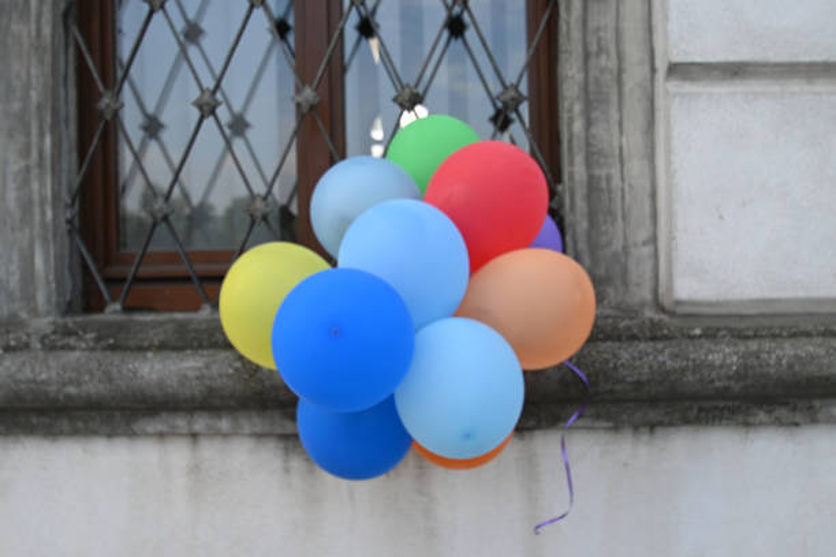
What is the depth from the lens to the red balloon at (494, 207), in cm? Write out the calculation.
Opposite edges: (463, 147), (527, 247)
True span parallel to the image plane ≈ 24.6 cm
Span in pixels = √((527 - 463)² + (247 - 147)²) = 119 px
Focal length ≈ 620 px
Depth = focal length × true span / span in pixels = 620 × 24.6 / 119 = 128.2 cm
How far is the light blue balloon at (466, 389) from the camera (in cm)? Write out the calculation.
Opposite edges: (458, 317), (458, 462)
True span parallel to the image plane ≈ 26.6 cm
Span in pixels = 462 - 317 = 145 px
Depth = focal length × true span / span in pixels = 620 × 26.6 / 145 = 113.7 cm
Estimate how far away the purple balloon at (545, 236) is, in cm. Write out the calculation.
Opposite edges: (548, 215), (548, 249)
True span parallel to the image plane ≈ 8.6 cm
Span in pixels = 249 - 215 = 34 px
Depth = focal length × true span / span in pixels = 620 × 8.6 / 34 = 156.8 cm
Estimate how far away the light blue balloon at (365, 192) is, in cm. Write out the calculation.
Opposite edges: (314, 236), (405, 170)
True span parallel to the image plane ≈ 25.2 cm
Span in pixels = √((405 - 314)² + (236 - 170)²) = 112 px
Depth = focal length × true span / span in pixels = 620 × 25.2 / 112 = 139.5 cm
